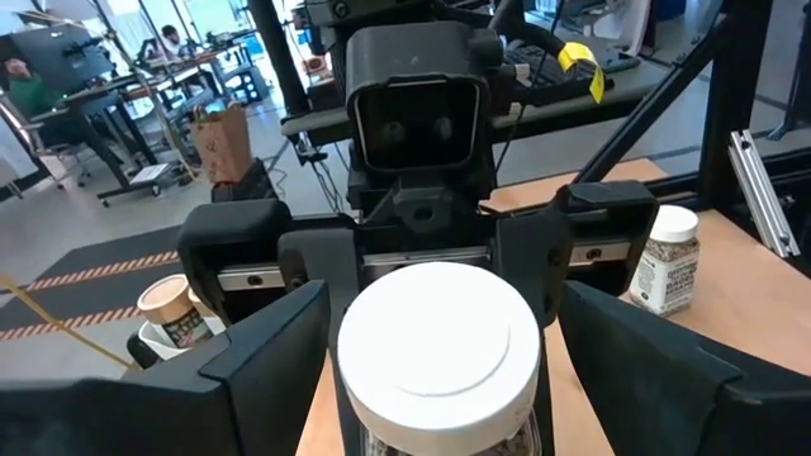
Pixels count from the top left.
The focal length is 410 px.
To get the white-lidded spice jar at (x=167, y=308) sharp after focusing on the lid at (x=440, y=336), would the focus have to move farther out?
Yes.
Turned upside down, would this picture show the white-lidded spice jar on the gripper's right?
Yes.
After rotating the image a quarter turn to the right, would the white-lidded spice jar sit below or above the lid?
Above.
